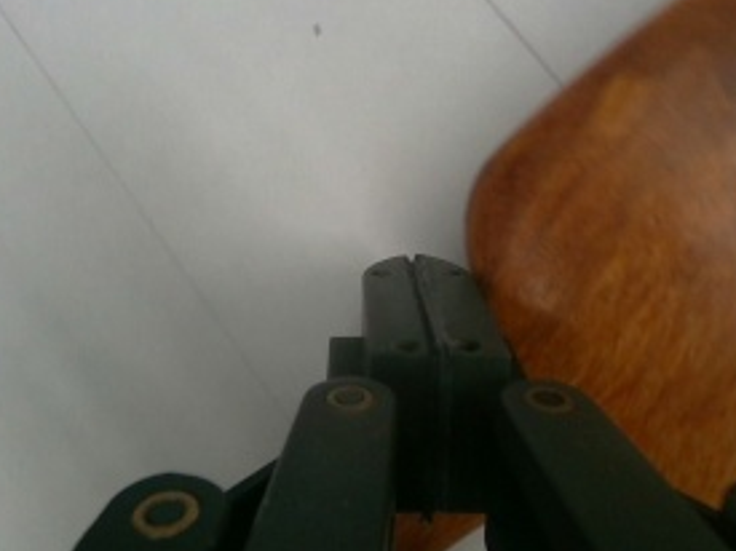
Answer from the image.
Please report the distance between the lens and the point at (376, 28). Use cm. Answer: ~13.4 centimetres
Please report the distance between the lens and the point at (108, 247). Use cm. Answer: ~13.4 centimetres
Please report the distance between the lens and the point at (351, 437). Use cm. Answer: ~6.4 centimetres
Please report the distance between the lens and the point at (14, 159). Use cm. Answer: ~13.8 centimetres
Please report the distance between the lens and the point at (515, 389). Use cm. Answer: ~7.3 centimetres
